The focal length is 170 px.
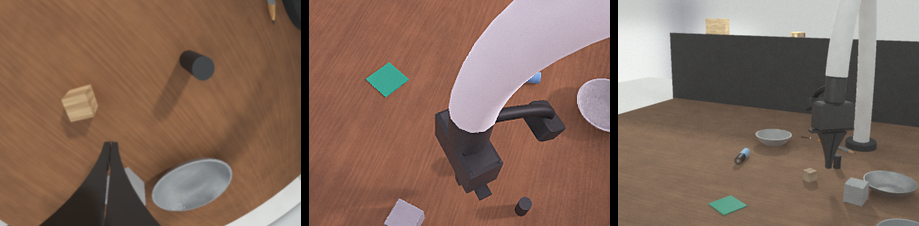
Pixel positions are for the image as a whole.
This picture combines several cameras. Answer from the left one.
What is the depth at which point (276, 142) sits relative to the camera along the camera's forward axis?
8.61 inches

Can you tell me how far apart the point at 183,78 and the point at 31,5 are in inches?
6.29

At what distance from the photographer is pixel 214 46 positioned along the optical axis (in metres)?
0.14

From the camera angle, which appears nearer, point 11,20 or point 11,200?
point 11,20

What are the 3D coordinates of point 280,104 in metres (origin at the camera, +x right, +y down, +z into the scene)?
(0.181, -0.014, 0.184)

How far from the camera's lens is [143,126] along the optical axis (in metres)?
0.18

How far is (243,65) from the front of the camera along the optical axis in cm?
15.5

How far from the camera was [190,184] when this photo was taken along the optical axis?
0.23 meters

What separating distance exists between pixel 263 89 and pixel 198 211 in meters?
0.25

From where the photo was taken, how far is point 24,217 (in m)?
0.27

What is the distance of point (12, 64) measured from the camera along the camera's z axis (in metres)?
0.12

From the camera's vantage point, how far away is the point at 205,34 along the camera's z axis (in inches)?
5.43

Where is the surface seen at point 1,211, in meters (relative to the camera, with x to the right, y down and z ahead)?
(-0.387, 0.268, 0.264)

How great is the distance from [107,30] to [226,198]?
32.6 cm

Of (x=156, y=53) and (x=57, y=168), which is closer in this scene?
(x=156, y=53)

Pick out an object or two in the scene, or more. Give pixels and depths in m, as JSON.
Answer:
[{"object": "cylinder", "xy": [197, 64], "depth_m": 0.117}, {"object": "bowl", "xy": [192, 184], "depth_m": 0.228}, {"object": "block", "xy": [80, 103], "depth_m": 0.132}]

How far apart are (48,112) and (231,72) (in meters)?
0.20

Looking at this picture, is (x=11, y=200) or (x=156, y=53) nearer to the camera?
(x=156, y=53)
